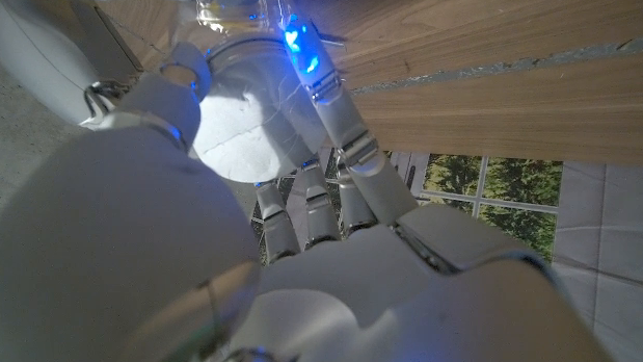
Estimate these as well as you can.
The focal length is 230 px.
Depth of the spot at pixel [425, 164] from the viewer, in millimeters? 583mm
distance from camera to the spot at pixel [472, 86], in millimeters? 333mm
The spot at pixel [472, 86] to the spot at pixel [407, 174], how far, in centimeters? 29.2cm
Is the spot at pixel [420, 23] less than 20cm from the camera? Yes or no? no
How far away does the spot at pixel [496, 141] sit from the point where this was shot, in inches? 17.2in
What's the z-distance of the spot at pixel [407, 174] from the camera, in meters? 0.606m
